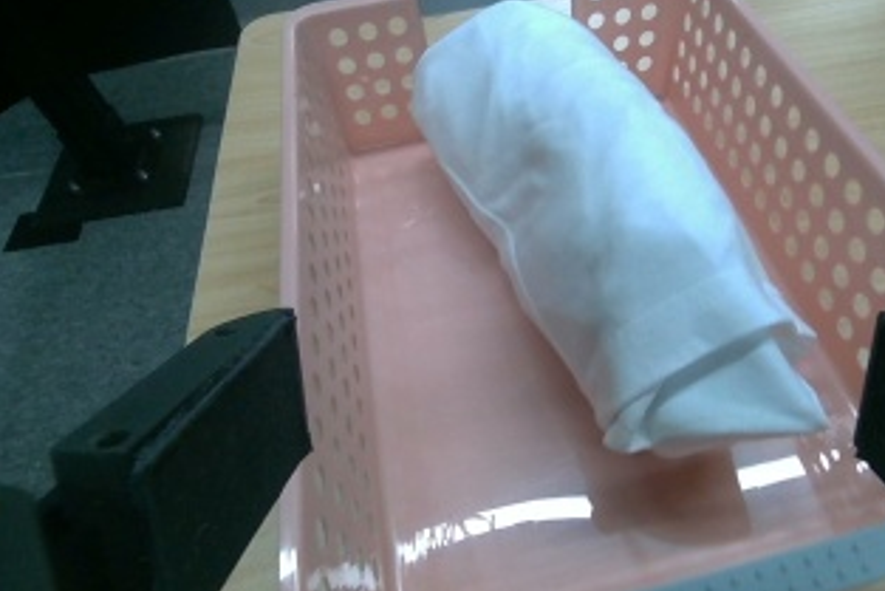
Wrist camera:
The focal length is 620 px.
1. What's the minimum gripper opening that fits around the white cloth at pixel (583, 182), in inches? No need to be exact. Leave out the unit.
3
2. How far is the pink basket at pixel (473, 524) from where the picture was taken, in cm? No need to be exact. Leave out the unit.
23
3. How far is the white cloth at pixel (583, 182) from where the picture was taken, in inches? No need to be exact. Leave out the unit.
9
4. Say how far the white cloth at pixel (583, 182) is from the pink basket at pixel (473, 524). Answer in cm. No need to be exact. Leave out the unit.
13
